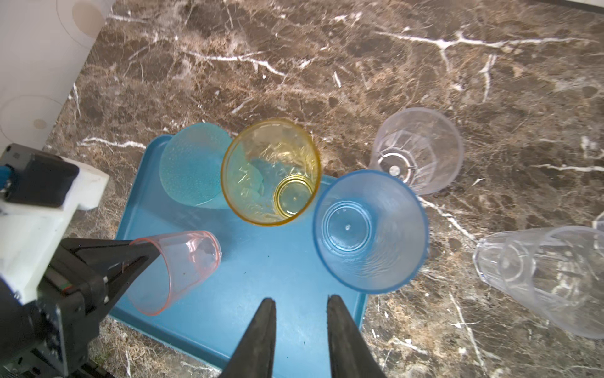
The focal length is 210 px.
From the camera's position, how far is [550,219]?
0.263 metres

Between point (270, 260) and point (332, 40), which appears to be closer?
point (270, 260)

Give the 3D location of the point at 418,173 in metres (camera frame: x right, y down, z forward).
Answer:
(0.156, -0.018, 0.283)

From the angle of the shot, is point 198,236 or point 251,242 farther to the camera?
point 251,242

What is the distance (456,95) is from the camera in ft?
0.986

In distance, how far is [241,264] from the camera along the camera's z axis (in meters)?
0.302

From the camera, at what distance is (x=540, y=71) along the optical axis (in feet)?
0.949

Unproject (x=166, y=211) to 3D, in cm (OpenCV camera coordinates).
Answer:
(-21.3, 3.5, 33.1)

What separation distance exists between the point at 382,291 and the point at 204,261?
8.51 inches

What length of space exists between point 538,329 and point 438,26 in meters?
0.397

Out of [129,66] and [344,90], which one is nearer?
[344,90]

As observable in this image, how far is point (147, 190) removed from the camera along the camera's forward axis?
343 millimetres

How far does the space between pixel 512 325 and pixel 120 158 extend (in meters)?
0.612

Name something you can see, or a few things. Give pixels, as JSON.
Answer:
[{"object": "blue see-through tumbler", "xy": [369, 229]}, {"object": "tinted pink see-through plastic tumbler", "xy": [182, 268]}]

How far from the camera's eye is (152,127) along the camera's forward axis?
364 millimetres

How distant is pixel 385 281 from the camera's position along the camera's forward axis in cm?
15.8

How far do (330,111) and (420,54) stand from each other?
0.504 ft

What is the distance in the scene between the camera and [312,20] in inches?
13.78
